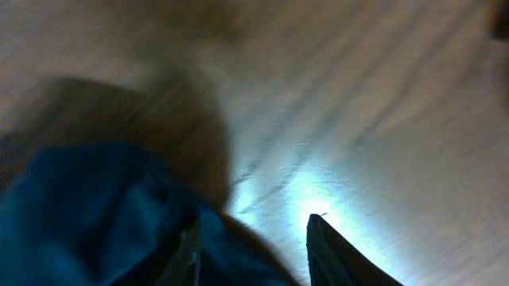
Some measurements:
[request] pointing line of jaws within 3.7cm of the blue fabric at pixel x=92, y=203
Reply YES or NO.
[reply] NO.
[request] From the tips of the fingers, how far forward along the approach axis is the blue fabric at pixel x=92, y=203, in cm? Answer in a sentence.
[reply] The approach-axis offset between the TCP and the blue fabric at pixel x=92, y=203 is 4.4cm.
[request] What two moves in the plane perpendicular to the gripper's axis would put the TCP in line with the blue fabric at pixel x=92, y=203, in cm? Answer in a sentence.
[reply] The sideways and vertical offset from the gripper's axis to the blue fabric at pixel x=92, y=203 is 9.0cm left and 2.0cm down.
